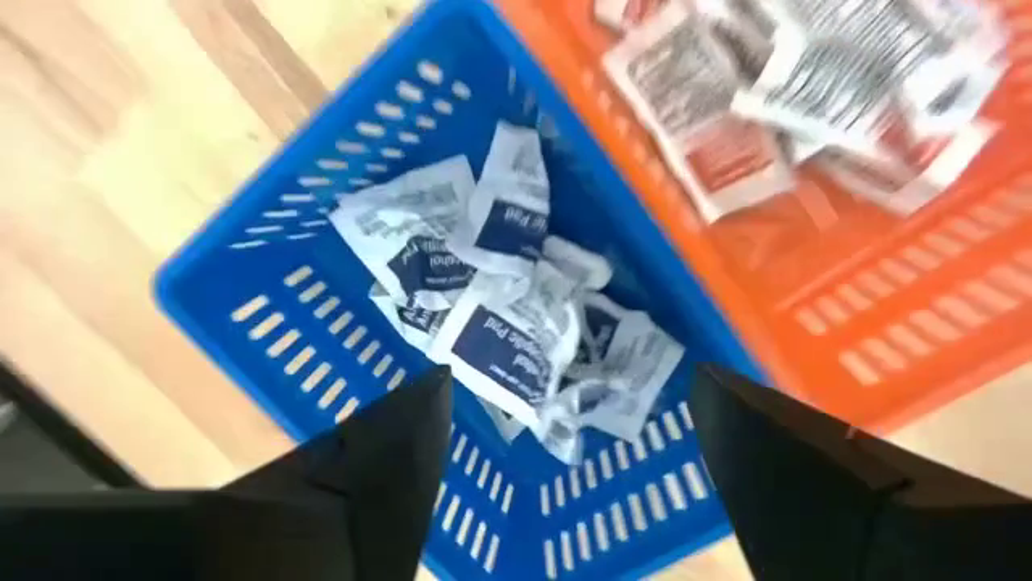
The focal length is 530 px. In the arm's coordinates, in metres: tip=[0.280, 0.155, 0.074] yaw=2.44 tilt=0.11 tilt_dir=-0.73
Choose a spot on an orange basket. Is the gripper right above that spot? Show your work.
Orange basket: at (903, 242)
Spot straight below the gripper: (574, 287)
Error right in the picture ≈ 0.103 m
Error up in the picture ≈ 0.013 m
Picture right, in the arm's axes = (cos(yaw), sin(yaw)) = (cos(2.44), sin(2.44)) = (-0.764, 0.645)
Picture up, in the arm's axes = (-sin(yaw), cos(yaw)) = (-0.645, -0.764)
Move = error right × picture right + error up × picture up = 0.103 × (-0.764, 0.645) + 0.013 × (-0.645, -0.764) = (-0.087, 0.057) m
Goal = tip + move = (0.280, 0.155) + (-0.087, 0.057) = (0.193, 0.212) m
Length of the move = √((-0.087)² + 0.057²) = 0.104 m
Lined up (within 0.02 m)? 0.104 ≥ 0.02, so no
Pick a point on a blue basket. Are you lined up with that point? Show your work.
Blue basket: at (323, 323)
Spot straight below the gripper: (574, 287)
Error right in the picture ≈ -0.083 m
Error up in the picture ≈ -0.014 m
Picture right, in the arm's axes = (cos(yaw), sin(yaw)) = (cos(2.44), sin(2.44)) = (-0.764, 0.645)
Picture up, in the arm's axes = (-sin(yaw), cos(yaw)) = (-0.645, -0.764)
Move = error right × picture right + error up × picture up = -0.083 × (-0.764, 0.645) + (-0.014) × (-0.645, -0.764) = (0.072, -0.043) m
Goal = tip + move = (0.280, 0.155) + (0.072, -0.043) = (0.352, 0.112) m
Length of the move = √(0.072² + (-0.043)²) = 0.084 m
Lined up (within 0.02 m)? 0.084 ≥ 0.02, so no
